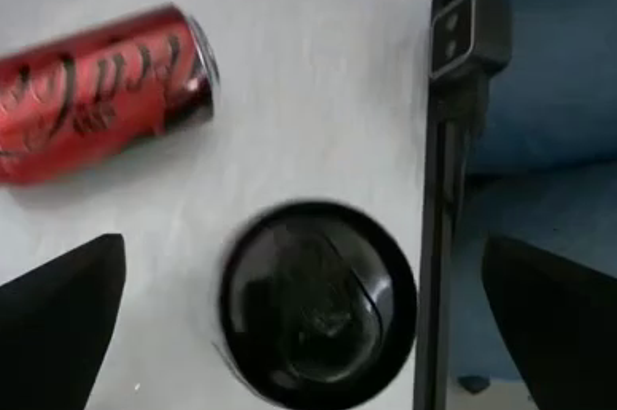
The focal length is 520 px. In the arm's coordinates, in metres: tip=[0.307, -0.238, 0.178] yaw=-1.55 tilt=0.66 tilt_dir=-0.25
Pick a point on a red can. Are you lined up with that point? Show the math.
Red can: at (83, 97)
Where the gripper would land, going straight down: (266, 268)
Offset right in the image ~ -0.063 m
Offset up in the image ~ 0.080 m
Image right, in the arm's axes = (cos(yaw), sin(yaw)) = (cos(-1.55), sin(-1.55)) = (0.021, -1.000)
Image up, in the arm's axes = (-sin(yaw), cos(yaw)) = (1.000, 0.021)
Move = offset right * image right + offset up * image up = -0.063 * (0.021, -1.000) + 0.080 * (1.000, 0.021) = (0.079, 0.065) m
New position = tip + move = (0.307, -0.238) + (0.079, 0.065) = (0.386, -0.173) m
Length of the move = sqrt(0.079**2 + 0.065**2) = 0.102 m
Lined up (within 0.02 m)? 0.102 >= 0.02, so no
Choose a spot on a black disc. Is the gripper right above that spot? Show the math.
Black disc: at (320, 304)
Where the gripper would land, going straight down: (266, 268)
Offset right in the image ~ 0.014 m
Offset up in the image ~ -0.009 m
Image right, in the arm's axes = (cos(yaw), sin(yaw)) = (cos(-1.55), sin(-1.55)) = (0.021, -1.000)
Image up, in the arm's axes = (-sin(yaw), cos(yaw)) = (1.000, 0.021)
Move = offset right * image right + offset up * image up = 0.014 * (0.021, -1.000) + (-0.009) * (1.000, 0.021) = (-0.009, -0.014) m
New position = tip + move = (0.307, -0.238) + (-0.009, -0.014) = (0.298, -0.252) m
Length of the move = sqrt((-0.009)**2 + (-0.014)**2) = 0.017 m
Lined up (within 0.02 m)? 0.017 < 0.02, so yes
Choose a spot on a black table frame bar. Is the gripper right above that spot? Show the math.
Black table frame bar: at (438, 193)
Where the gripper would land, going straight down: (266, 268)
Offset right in the image ~ 0.140 m
Offset up in the image ~ 0.060 m
Image right, in the arm's axes = (cos(yaw), sin(yaw)) = (cos(-1.55), sin(-1.55)) = (0.021, -1.000)
Image up, in the arm's axes = (-sin(yaw), cos(yaw)) = (1.000, 0.021)
Move = offset right * image right + offset up * image up = 0.140 * (0.021, -1.000) + 0.060 * (1.000, 0.021) = (0.063, -0.139) m
New position = tip + move = (0.307, -0.238) + (0.063, -0.139) = (0.370, -0.377) m
Length of the move = sqrt(0.063**2 + (-0.139)**2) = 0.153 m
Lined up (within 0.02 m)? 0.153 >= 0.02, so no
